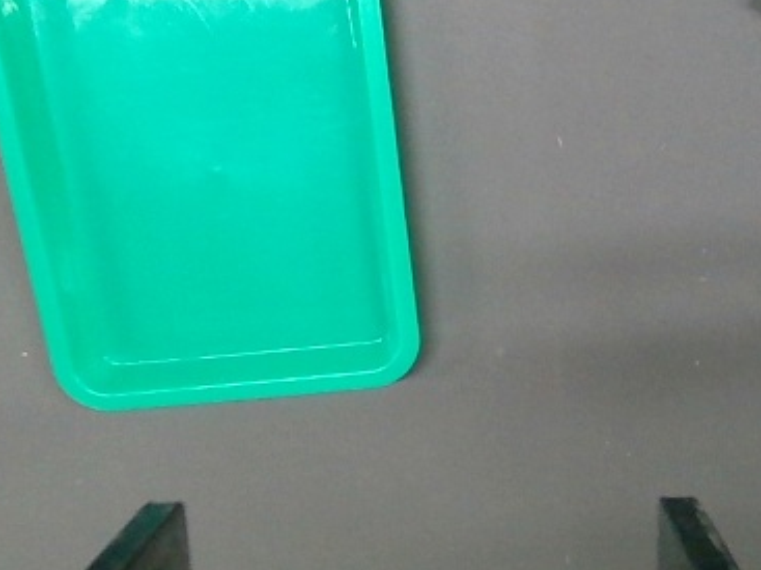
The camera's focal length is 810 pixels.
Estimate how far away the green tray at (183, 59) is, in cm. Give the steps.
Actual span ≈ 26.5 cm
Opposite edges: (7, 177), (394, 132)
Apparent span = √((394 - 7)² + (177 - 132)²) = 390 px
Depth = focal length × actual span / apparent span = 810 × 26.5 / 390 = 55.0 cm
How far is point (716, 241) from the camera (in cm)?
58.1
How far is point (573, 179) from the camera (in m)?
0.569
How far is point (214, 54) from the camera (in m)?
0.546
